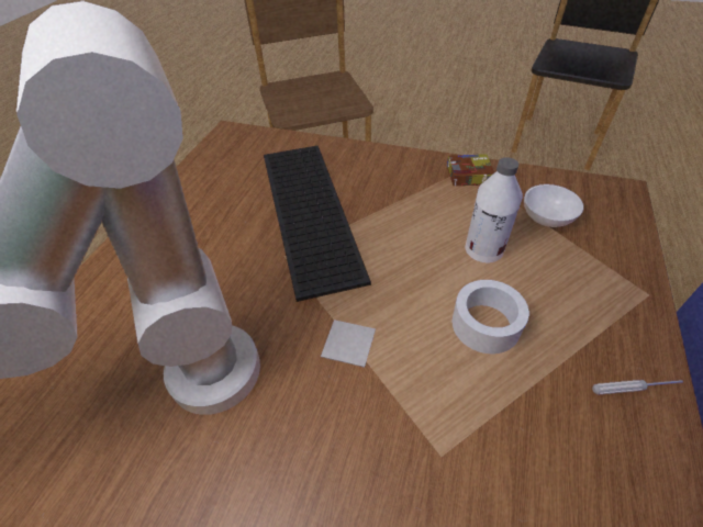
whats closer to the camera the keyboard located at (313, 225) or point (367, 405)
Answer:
Point (367, 405) is nearer.
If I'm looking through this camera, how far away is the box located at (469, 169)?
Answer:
Roughly 91.2cm.
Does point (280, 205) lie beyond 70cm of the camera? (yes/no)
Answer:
yes
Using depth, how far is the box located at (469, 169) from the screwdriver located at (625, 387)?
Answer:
I get 50.3cm.
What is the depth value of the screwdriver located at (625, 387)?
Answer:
Maybe 59.3cm.
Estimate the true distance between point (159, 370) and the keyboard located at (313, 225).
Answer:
Roughly 36.5cm in a straight line.
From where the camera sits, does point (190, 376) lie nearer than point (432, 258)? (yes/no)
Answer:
yes
